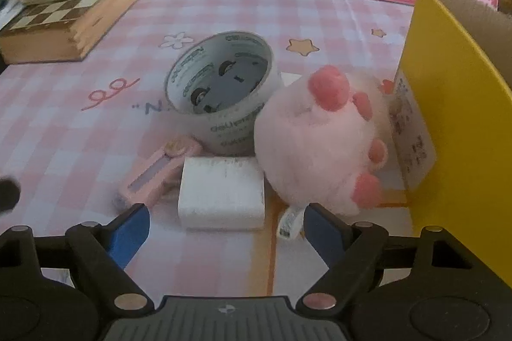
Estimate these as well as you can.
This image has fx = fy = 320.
(1) I'm wondering whether the pink plush pig is less wide than 13 cm. Yes or no?
Solution: Yes.
(2) What's the depth of the pink plush pig in this frame? Roughly is fine.
Solution: Around 16 cm.
